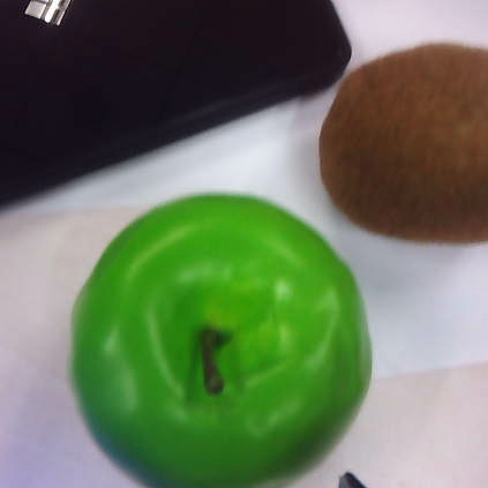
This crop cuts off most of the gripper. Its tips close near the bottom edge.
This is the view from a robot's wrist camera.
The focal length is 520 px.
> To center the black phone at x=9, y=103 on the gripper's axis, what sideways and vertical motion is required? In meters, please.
left by 0.058; up by 0.034
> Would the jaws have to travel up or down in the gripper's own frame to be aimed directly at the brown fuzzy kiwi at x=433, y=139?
up
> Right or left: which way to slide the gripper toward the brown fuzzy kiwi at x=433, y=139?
right
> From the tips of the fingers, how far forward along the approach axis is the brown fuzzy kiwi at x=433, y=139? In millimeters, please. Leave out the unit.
78
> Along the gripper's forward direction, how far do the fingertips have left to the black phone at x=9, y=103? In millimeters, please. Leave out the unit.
137
